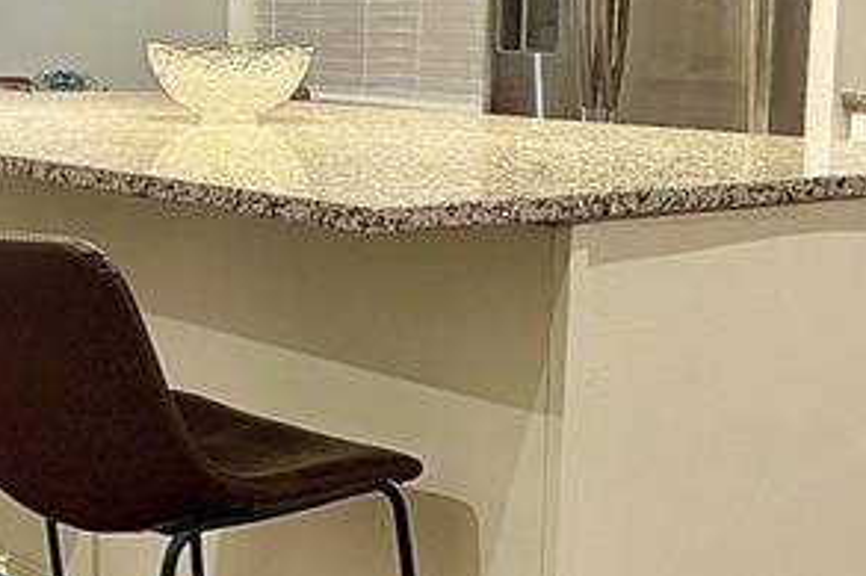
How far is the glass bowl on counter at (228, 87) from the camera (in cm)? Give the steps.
Edges: (146, 62), (310, 67)
Physical span ≈ 26.6 cm
Span in pixels = √((310 - 146)² + (67 - 62)²) = 164 px
Focal length ≈ 1680 px
Distance = focal length × physical span / span in pixels = 1680 × 26.6 / 164 = 272.5 cm
